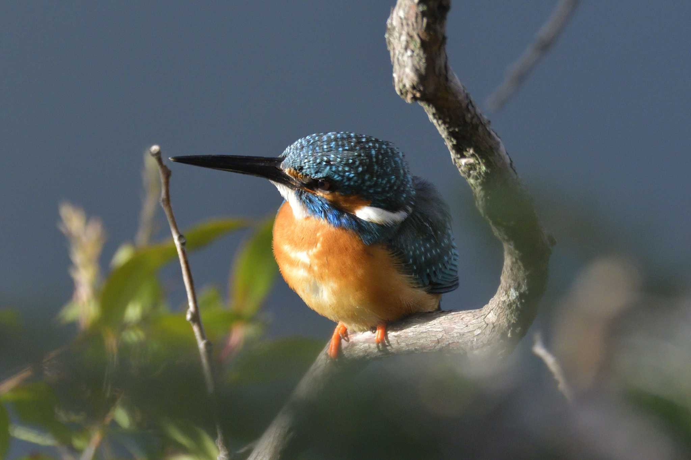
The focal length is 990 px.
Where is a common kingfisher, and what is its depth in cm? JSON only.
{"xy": [354, 230], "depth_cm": 31.0}
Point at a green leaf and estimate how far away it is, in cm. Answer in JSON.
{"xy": [150, 265], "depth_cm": 30.6}
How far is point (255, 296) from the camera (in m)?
0.340
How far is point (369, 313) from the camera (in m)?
0.307
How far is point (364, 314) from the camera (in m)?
0.307
